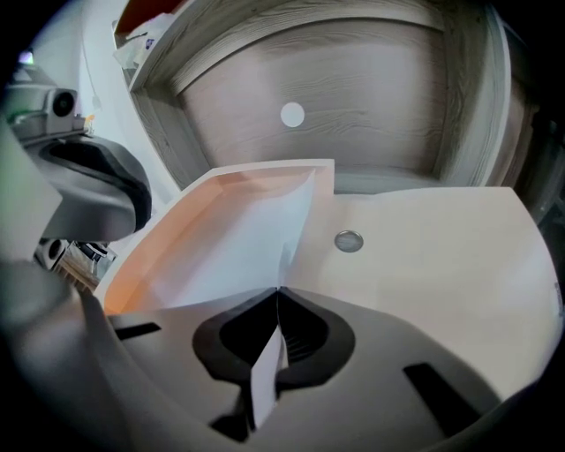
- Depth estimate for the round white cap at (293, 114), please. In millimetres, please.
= 222
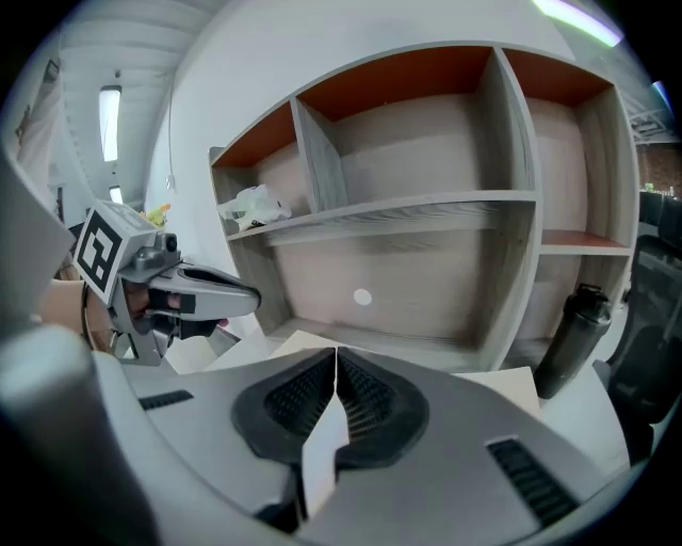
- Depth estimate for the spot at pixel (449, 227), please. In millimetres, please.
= 266
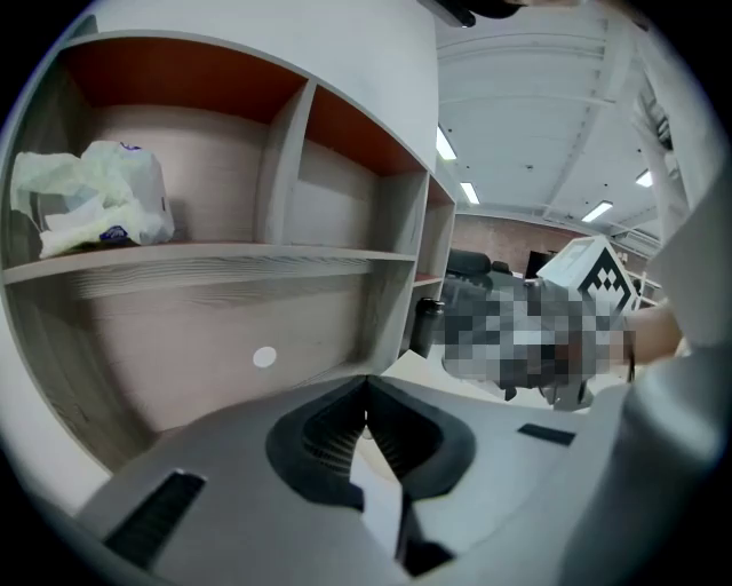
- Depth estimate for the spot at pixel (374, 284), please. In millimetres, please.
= 487
